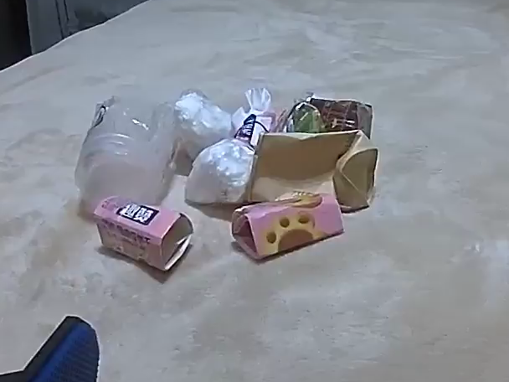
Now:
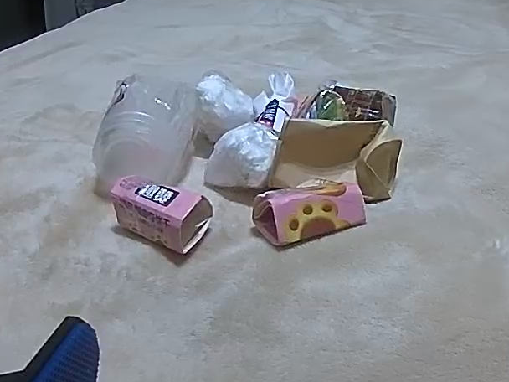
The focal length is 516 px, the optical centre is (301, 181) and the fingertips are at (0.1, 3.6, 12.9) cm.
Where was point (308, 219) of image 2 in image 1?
[285, 232]
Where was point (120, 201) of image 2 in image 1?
[103, 222]
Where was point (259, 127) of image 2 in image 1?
[236, 143]
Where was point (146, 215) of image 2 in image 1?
[128, 235]
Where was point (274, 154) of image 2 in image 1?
[251, 169]
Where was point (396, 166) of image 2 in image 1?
[373, 174]
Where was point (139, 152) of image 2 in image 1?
[120, 172]
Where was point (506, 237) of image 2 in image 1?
[485, 240]
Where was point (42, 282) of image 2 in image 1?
[31, 304]
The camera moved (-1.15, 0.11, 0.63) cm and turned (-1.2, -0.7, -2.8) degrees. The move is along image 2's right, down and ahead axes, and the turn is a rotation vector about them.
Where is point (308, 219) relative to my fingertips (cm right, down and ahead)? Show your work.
Match in image 1: (285, 232)
Lens distortion: small
Corrected for the turn = (285, 232) rotated by (1.2, 0.7, 2.8) degrees = (289, 220)
Disparity in x = 289 − 308 = -19 px
Pixels from centre = 289 − 301 = -12 px
Depth = (focal length × move right − pixels from centre × move ahead) ÷ disparity = (516 × (-1.15) − (-12) × 0.63) ÷ (-19) = (-593.4 − (-7.56)) ÷ (-19) = -585.84 ÷ (-19) = 30.8 cm
Right of the camera = (x − centre x) × depth ÷ focal length = (308 − 301) × 30.8 ÷ 516 = 0.4 cm
Down from the camera = (y − centre y) × depth ÷ focal length = (219 − 181) × 30.8 ÷ 516 = 2.3 cm
Offset = (right, down, depth) − fingertips = (0.4, 2.3, 30.8) − (0.1, 3.6, 12.9) = (0.3, -1.3, 17.9) cm
Between the fingers? no
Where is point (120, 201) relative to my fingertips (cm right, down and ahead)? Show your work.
Match in image 1: (103, 222)
Lens distortion: too large to triangulate
Depth by eye ≈ 31.4 cm
Right of the camera ≈ -11.5 cm
Down from the camera ≈ 1.2 cm
Offset = (right, down, depth) − fingertips = (-11.5, 1.2, 31.4) − (0.1, 3.6, 12.9) = (-11.6, -2.4, 18.5) cm
Between the fingers? no
